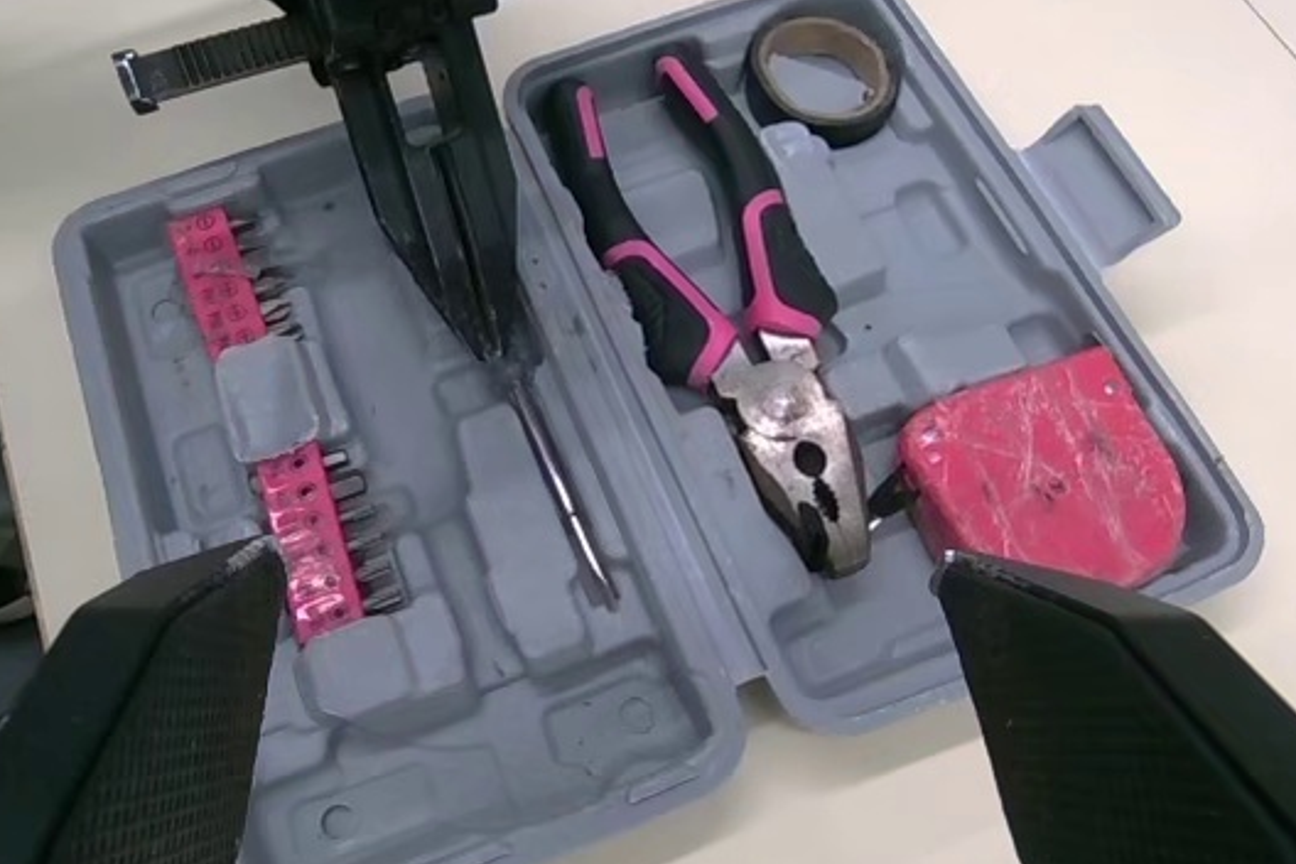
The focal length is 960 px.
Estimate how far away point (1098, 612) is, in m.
0.076
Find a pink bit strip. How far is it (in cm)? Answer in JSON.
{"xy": [293, 482], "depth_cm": 22.4}
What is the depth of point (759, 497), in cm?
22.4
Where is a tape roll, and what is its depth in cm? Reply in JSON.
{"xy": [796, 35], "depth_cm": 27.1}
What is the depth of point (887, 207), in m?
0.257
